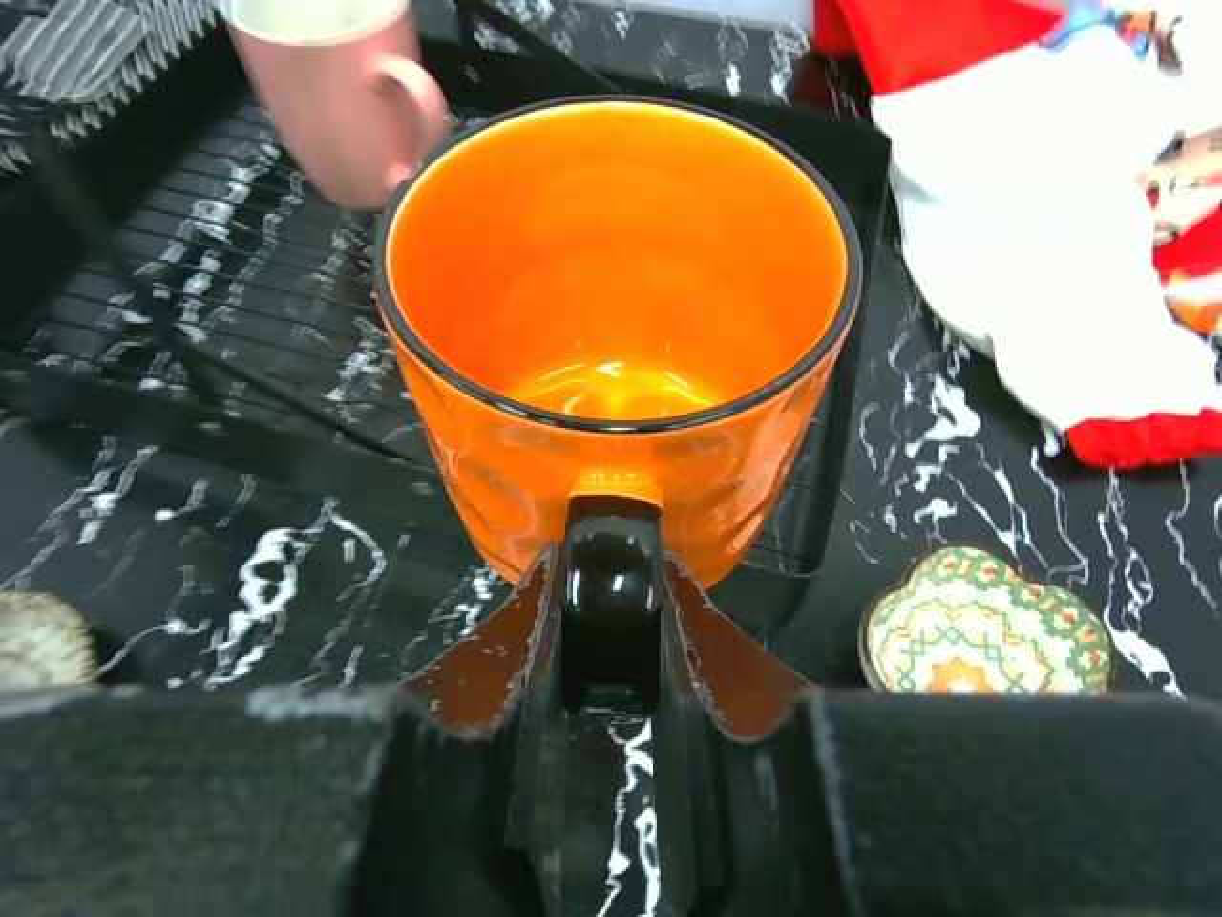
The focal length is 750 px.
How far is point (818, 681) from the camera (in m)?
0.32
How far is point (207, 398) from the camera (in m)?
0.31
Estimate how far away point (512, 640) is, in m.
0.10
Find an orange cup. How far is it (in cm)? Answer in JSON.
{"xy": [621, 277], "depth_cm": 18.3}
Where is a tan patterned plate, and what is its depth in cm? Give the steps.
Position in the image: (965, 625)
Endpoints: (864, 618), (1100, 622)
Apparent span = √((1100 - 864)² + (622 - 618)²) = 236 px
Actual span ≈ 9.6 cm
Distance from the camera = focal length × actual span / apparent span = 750 × 9.6 / 236 = 30.5 cm
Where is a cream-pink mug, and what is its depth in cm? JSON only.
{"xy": [346, 90], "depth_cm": 35.0}
